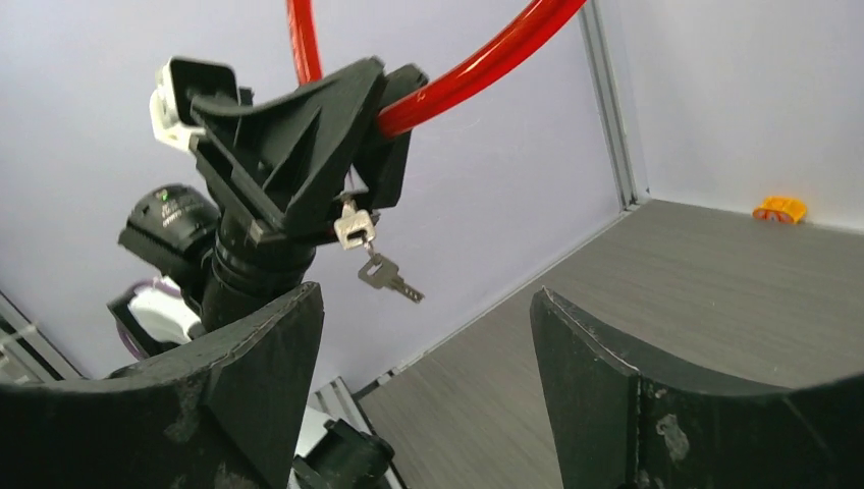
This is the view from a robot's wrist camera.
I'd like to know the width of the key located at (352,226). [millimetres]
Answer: 19 mm.
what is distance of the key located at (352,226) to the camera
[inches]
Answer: 8.6 in.
